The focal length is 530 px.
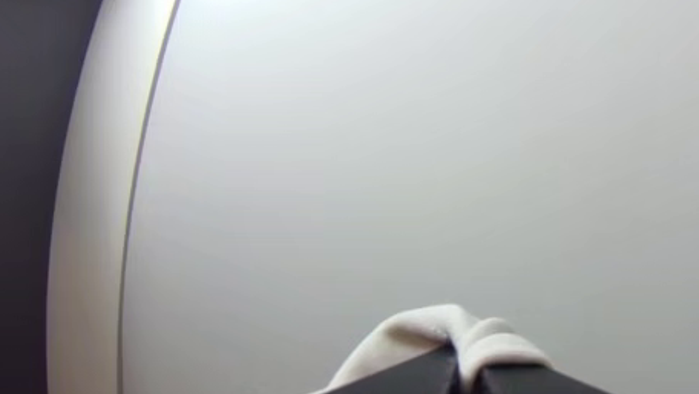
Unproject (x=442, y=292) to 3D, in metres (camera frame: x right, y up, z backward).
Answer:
(0.113, -0.118, -0.637)

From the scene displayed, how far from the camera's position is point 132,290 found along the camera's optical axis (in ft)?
3.627

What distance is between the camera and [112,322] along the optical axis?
3.790ft

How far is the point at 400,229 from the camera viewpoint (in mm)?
688

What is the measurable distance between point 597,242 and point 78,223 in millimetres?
1326

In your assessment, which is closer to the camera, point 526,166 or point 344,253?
point 526,166

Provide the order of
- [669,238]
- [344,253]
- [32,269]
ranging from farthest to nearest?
[32,269] → [344,253] → [669,238]

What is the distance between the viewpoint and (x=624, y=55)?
534mm

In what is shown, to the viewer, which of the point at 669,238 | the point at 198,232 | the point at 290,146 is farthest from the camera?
the point at 198,232

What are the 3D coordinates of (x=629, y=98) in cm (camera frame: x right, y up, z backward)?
(30.9, 11.5, -52.5)

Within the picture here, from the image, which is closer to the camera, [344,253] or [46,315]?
[344,253]

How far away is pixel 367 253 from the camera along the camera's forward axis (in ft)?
2.349

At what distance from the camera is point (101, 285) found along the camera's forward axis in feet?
3.972

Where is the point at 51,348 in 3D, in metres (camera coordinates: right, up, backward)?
(-0.980, -0.453, -1.440)

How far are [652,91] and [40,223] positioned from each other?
165.2cm

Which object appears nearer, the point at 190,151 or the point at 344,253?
the point at 344,253

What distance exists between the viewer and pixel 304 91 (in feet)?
2.757

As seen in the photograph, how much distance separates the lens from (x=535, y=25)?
0.612 metres

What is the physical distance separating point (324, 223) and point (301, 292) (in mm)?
110

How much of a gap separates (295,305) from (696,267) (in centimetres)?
55.8

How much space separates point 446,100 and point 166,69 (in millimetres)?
748

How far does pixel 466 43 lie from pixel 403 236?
0.885ft

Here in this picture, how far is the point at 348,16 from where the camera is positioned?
2.663ft
